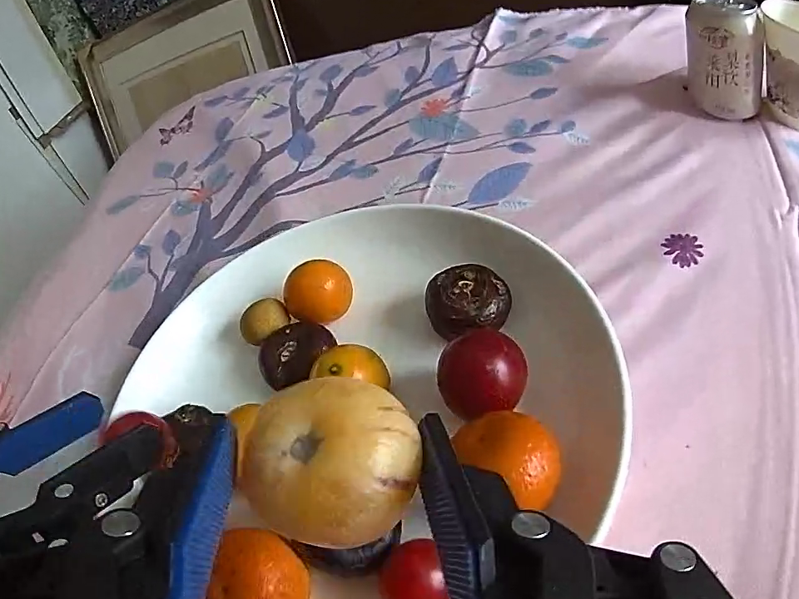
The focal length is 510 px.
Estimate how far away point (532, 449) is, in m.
0.163
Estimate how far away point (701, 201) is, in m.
0.249
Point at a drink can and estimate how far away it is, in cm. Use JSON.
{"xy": [724, 37], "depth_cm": 23.9}
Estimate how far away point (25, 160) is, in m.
1.227
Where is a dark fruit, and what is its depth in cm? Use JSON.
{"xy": [465, 296], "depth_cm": 23.5}
